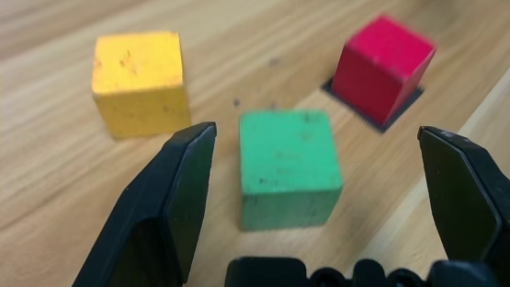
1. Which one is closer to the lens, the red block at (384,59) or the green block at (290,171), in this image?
the green block
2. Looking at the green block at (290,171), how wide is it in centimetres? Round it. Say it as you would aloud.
four centimetres
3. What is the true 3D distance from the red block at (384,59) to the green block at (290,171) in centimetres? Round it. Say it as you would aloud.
nine centimetres
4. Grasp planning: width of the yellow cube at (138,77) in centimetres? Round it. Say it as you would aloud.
four centimetres
